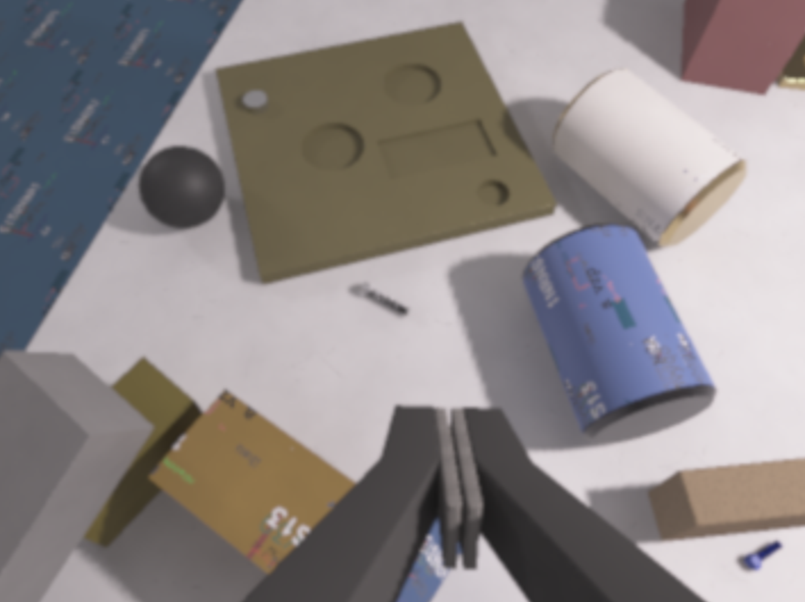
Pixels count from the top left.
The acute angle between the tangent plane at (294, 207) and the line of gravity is 90 degrees.
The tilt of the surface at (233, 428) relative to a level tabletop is 0 degrees.
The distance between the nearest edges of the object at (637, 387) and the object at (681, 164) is 24 mm.
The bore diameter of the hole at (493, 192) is 24 mm.
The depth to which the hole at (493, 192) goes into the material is 8 mm.
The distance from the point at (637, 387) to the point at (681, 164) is 155 mm.
